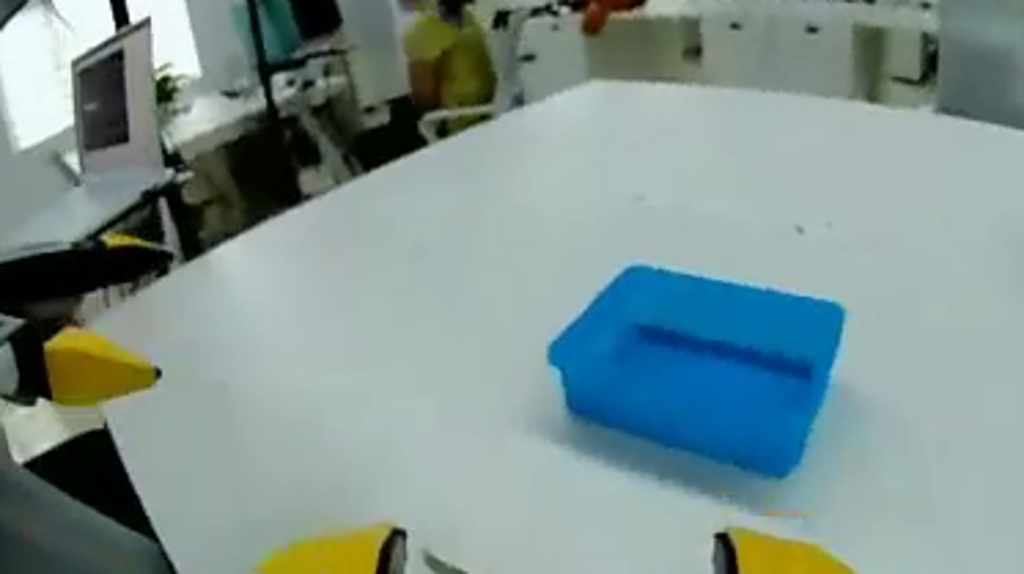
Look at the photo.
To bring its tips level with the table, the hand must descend 6.3 inches.
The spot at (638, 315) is 0.7 inches above the table.
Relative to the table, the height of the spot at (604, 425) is 0.0 inches.
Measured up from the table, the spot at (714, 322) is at 0.9 inches.
